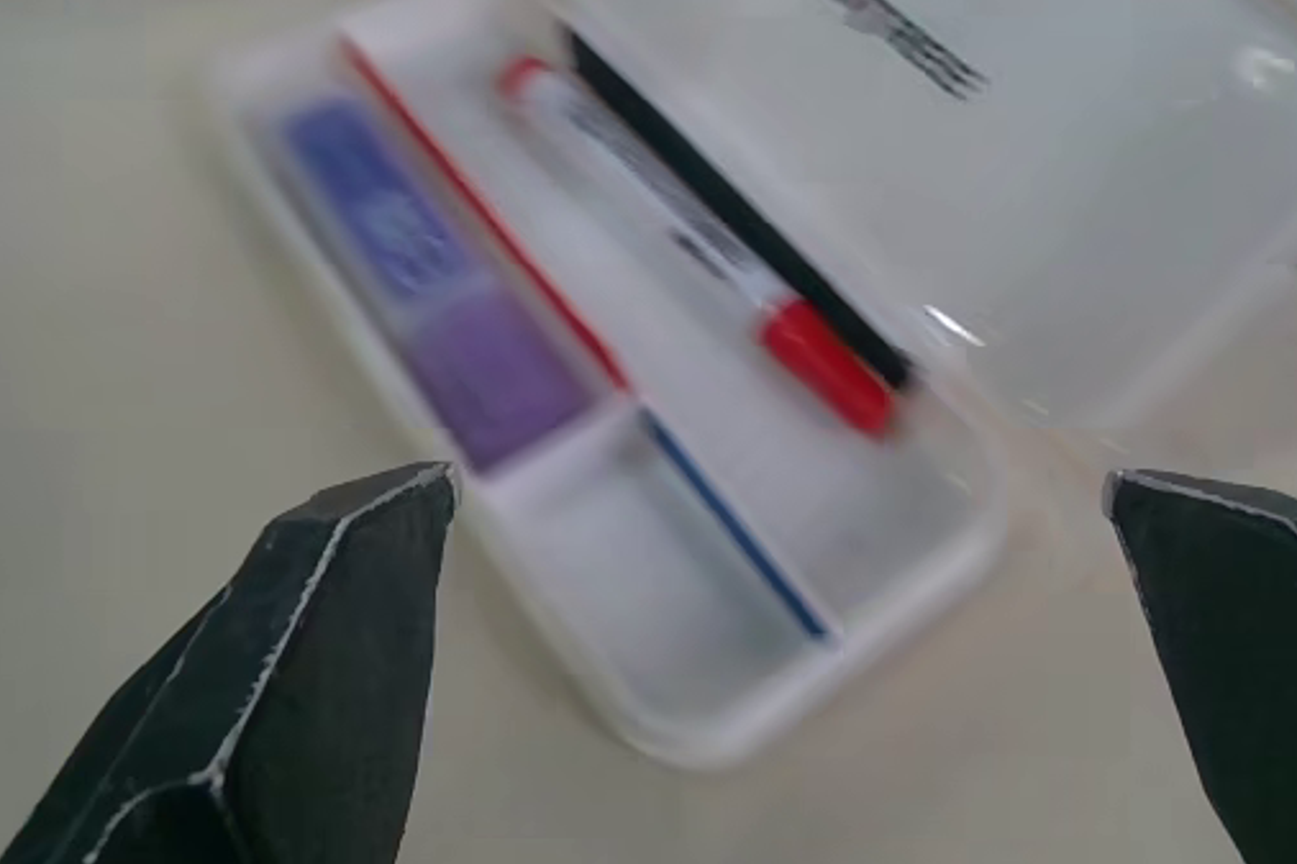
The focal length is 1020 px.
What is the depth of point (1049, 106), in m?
0.189
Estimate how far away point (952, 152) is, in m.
0.203
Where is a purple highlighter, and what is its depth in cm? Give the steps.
Location: (495, 380)
Endpoints: (369, 308), (465, 244)
Size in pixels = sqrt((465 - 369)**2 + (308 - 244)**2) = 115 px
True size ~ 2.4 cm
Depth = focal length * true size / size in pixels = 1020 * 2.4 / 115 = 21.3 cm
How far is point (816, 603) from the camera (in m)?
0.183
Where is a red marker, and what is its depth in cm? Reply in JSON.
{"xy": [557, 106], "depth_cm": 24.5}
